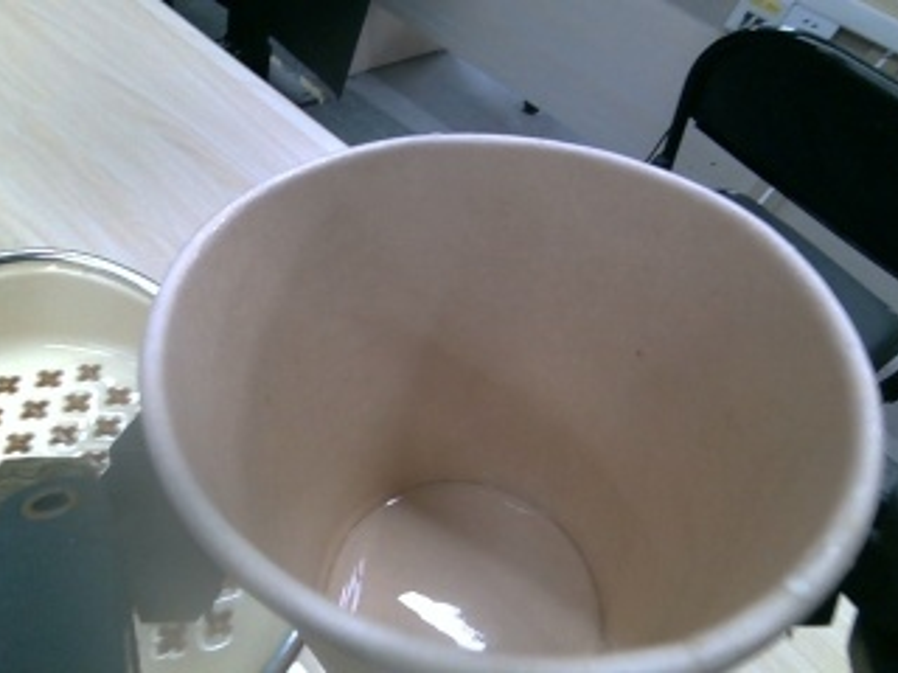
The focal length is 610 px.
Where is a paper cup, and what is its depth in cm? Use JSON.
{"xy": [512, 408], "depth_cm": 14.8}
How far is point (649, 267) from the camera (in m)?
0.096
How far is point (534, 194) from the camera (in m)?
0.102
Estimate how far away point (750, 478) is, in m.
0.081
